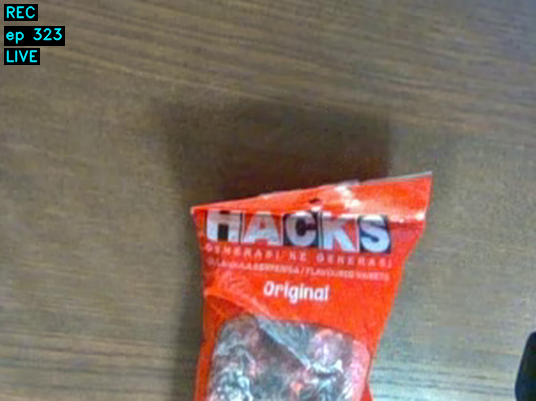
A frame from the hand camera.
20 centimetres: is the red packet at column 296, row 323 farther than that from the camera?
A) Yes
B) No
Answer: A) Yes
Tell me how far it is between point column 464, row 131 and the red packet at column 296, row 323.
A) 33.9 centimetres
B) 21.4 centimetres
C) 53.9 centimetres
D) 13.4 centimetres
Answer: D) 13.4 centimetres
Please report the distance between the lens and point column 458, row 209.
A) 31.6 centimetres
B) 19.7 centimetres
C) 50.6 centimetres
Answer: A) 31.6 centimetres
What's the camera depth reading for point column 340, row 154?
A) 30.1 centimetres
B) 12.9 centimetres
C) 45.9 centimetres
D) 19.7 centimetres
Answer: A) 30.1 centimetres
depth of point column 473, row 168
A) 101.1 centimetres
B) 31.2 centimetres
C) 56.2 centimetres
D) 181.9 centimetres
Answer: B) 31.2 centimetres
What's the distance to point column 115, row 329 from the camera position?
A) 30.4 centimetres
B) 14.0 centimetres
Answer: A) 30.4 centimetres
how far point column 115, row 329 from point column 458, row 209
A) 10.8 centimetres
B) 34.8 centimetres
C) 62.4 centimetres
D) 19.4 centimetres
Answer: D) 19.4 centimetres
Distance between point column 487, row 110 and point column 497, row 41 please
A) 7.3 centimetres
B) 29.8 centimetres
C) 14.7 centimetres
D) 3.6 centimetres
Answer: D) 3.6 centimetres
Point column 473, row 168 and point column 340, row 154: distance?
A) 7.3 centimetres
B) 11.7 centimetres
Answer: A) 7.3 centimetres
